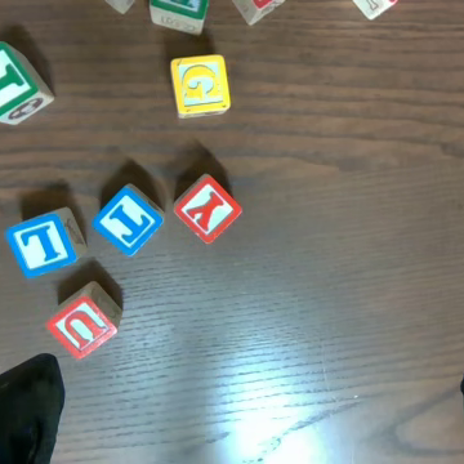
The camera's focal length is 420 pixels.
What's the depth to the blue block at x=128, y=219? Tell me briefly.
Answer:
9 inches from the camera.
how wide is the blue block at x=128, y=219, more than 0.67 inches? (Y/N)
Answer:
Y
